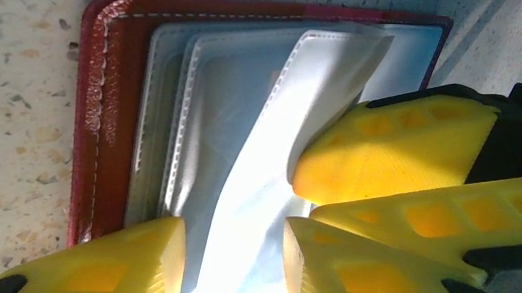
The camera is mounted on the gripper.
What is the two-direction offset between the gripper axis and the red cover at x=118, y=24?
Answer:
20 millimeters left and 52 millimeters up.
